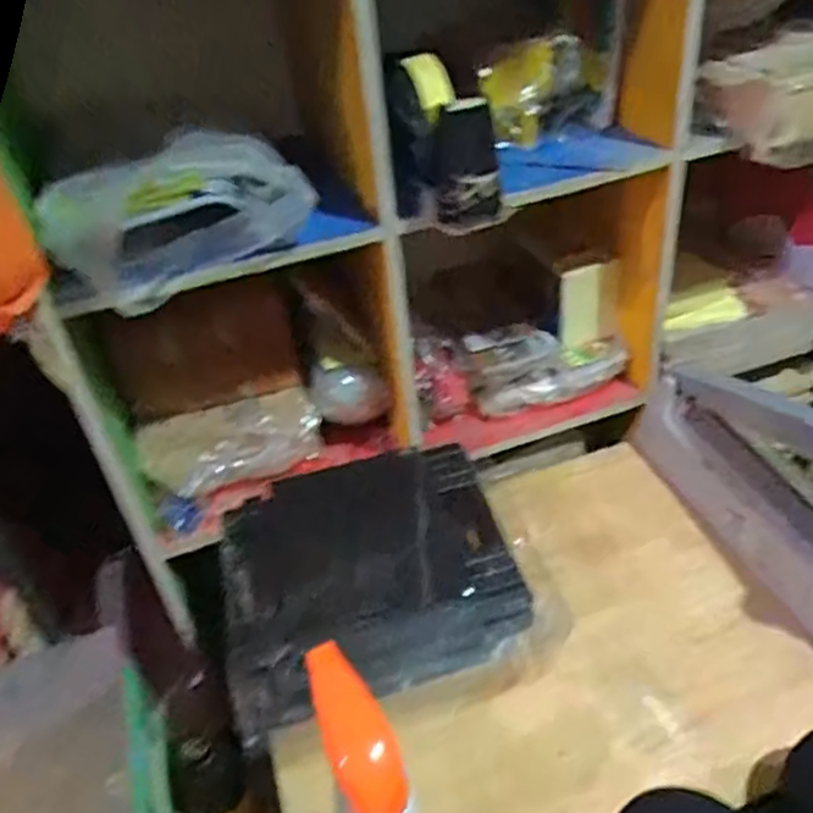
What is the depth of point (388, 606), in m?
0.67
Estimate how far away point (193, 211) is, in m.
0.58
